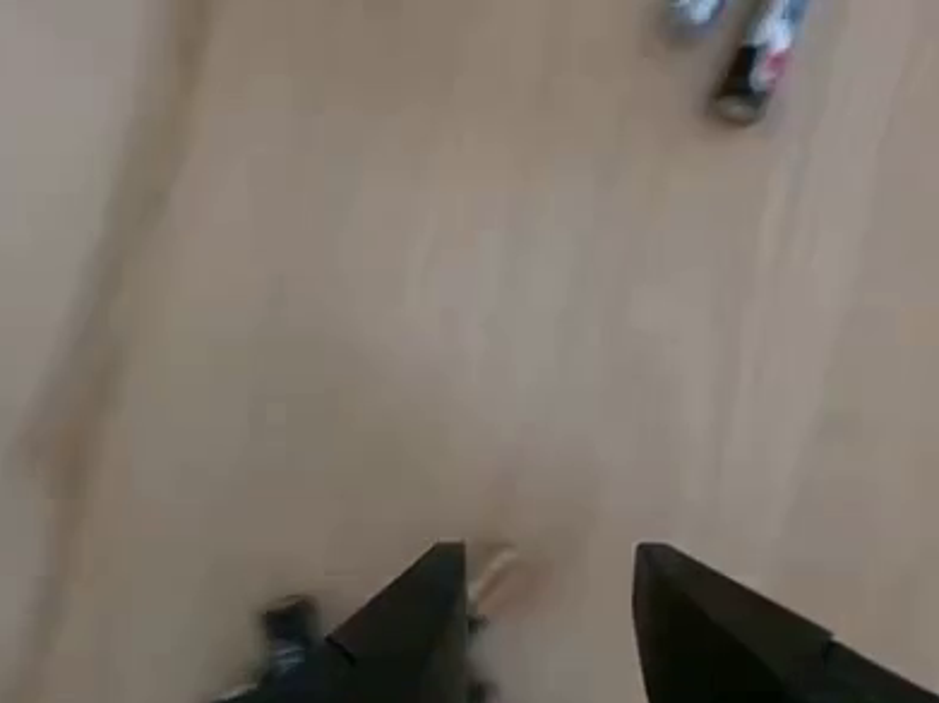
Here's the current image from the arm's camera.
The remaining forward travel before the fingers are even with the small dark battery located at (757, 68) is 0.075 metres.
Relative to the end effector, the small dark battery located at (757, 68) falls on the right.
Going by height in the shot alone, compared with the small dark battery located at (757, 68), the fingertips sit lower.
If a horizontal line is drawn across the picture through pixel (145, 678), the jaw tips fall above it.
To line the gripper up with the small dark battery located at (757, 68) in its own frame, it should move 0.045 metres right and 0.070 metres up.
